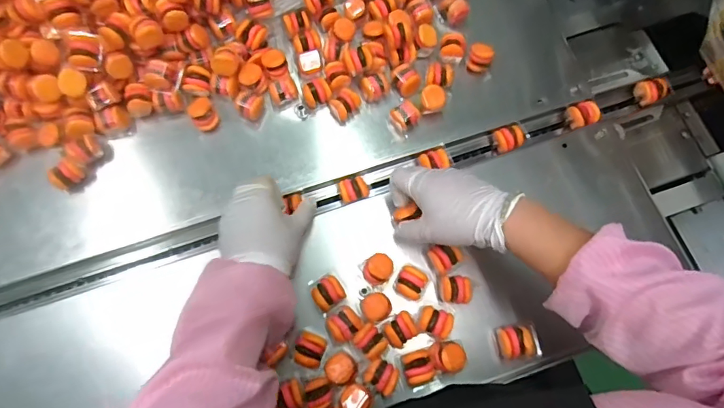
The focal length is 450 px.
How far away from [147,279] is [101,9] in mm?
310

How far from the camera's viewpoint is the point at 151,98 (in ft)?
1.70

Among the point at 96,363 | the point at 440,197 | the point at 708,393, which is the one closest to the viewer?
the point at 708,393

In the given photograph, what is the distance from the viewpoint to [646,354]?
0.35 metres

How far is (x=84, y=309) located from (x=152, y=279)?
0.07 metres

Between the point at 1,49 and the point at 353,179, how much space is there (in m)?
0.39

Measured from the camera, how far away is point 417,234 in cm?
45.2

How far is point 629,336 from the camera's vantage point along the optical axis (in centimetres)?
35.8

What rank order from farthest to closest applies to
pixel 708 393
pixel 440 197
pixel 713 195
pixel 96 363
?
pixel 713 195
pixel 96 363
pixel 440 197
pixel 708 393

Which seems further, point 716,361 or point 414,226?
point 414,226

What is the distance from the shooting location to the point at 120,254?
54.3 cm

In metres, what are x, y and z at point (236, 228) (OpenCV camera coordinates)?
(-0.124, 0.023, 0.445)

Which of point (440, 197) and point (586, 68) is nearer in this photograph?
point (440, 197)

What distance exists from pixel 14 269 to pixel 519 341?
0.53 metres

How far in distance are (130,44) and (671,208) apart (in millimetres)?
690

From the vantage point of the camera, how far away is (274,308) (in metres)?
0.40

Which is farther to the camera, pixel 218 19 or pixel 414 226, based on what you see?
pixel 218 19

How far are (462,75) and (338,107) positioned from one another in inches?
6.56

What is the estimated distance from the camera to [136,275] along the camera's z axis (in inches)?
20.88

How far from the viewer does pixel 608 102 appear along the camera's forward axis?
61.4 centimetres

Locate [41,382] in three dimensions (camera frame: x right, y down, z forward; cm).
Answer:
(-32.5, 18.0, 45.8)

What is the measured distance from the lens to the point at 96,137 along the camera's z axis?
514 mm

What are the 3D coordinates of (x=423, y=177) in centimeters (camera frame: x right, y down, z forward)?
(6.0, -2.6, 44.7)
